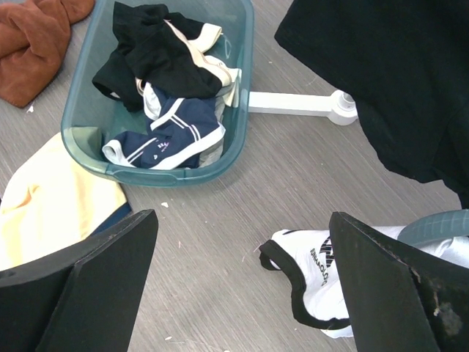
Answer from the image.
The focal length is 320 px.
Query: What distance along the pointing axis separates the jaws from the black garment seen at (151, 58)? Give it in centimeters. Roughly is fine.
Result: Estimated 35 cm.
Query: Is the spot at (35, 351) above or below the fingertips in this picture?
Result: In the picture, the spot at (35, 351) is below the fingertips.
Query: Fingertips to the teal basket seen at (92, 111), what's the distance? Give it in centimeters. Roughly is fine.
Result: That's about 42 cm.
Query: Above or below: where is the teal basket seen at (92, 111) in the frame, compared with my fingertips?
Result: In the frame, the teal basket seen at (92, 111) is above the fingertips.
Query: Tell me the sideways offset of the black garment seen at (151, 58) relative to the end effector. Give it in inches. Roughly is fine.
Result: 5 in to the left, approximately.
